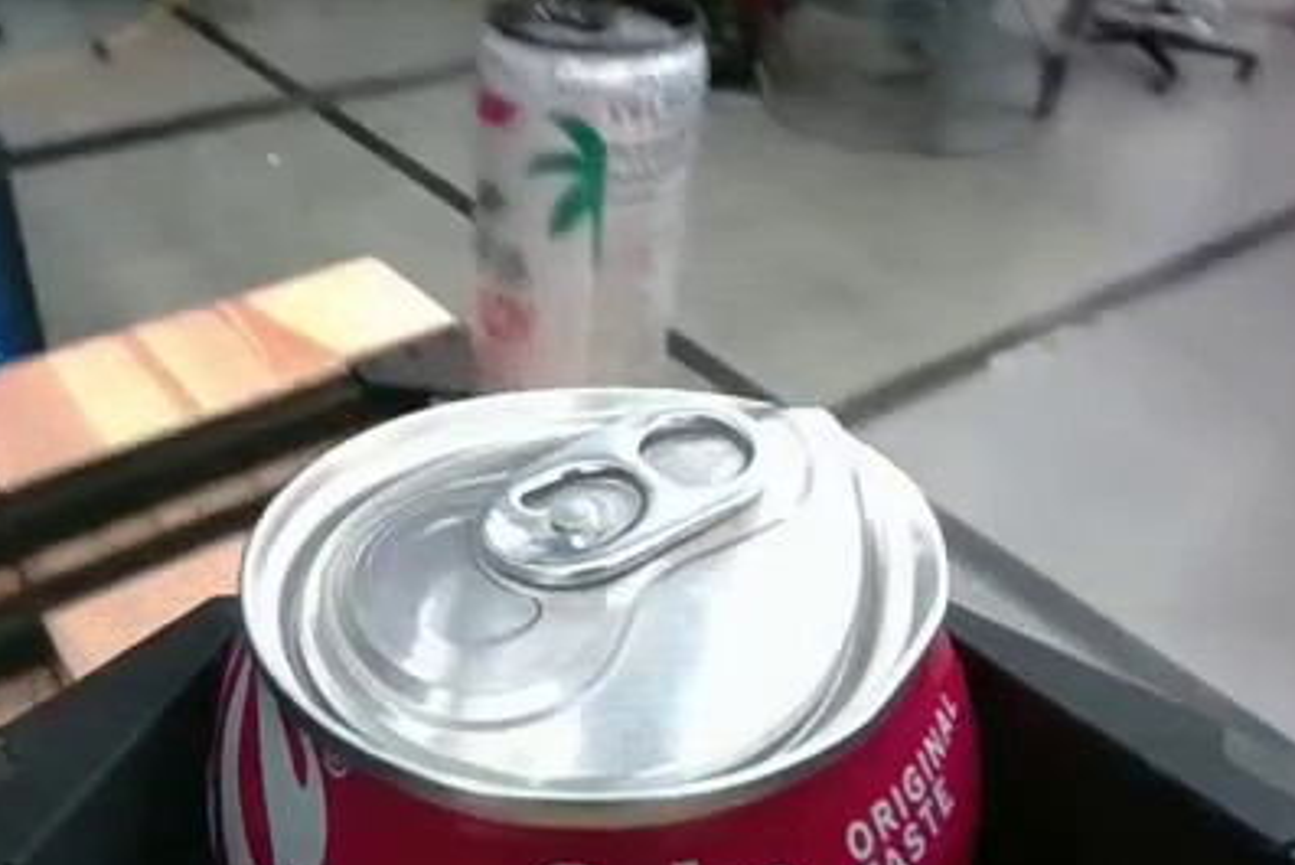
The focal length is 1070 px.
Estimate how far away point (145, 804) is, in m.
0.077
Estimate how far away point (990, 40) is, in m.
3.084
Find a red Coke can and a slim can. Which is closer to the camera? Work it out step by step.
Red Coke can: pixel (601, 762), depth ~ 7.2 cm
Slim can: pixel (592, 53), depth ~ 25.0 cm
Compare the depths: 7.2 < 25.0
Answer: red Coke can
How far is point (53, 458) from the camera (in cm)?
43.6
